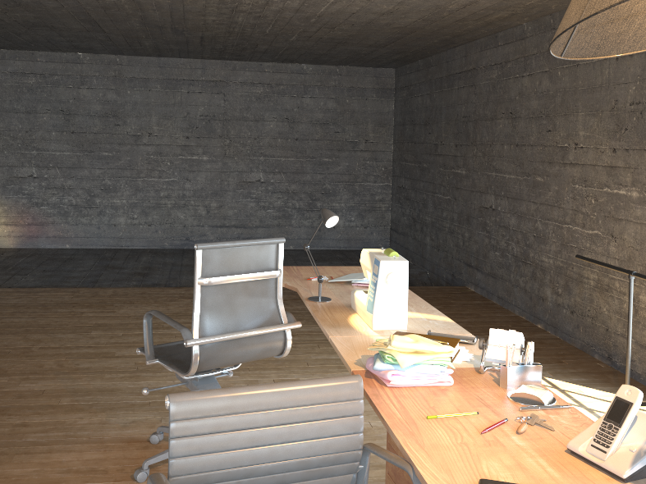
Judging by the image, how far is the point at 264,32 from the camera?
704 centimetres

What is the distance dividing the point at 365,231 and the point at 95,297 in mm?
4712

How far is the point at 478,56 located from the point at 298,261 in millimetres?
3542

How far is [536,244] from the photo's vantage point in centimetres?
598

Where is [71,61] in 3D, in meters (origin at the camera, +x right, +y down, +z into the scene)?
(-3.34, -2.39, 9.36)

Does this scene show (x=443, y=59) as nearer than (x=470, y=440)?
No

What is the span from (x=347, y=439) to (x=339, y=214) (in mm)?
8481

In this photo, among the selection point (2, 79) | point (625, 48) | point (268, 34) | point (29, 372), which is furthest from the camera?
point (2, 79)

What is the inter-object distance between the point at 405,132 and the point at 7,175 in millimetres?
5275

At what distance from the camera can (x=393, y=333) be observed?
2748 millimetres

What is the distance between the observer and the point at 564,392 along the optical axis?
4427 mm

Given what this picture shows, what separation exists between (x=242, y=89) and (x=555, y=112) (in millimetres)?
5228

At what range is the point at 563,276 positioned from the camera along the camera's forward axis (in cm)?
556

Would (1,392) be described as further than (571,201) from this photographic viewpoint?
No

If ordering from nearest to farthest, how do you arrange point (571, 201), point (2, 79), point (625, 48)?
point (625, 48)
point (571, 201)
point (2, 79)

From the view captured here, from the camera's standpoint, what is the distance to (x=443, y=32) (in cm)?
670

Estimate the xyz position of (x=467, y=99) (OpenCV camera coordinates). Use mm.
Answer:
(1503, -1475, 7414)

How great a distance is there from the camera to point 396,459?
174cm

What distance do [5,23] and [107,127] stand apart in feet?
8.89

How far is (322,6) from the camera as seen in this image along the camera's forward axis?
559cm

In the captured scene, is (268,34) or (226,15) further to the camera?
(268,34)

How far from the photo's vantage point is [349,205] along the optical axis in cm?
1029

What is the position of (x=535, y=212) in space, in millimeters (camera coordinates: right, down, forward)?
(1748, -243, 5979)
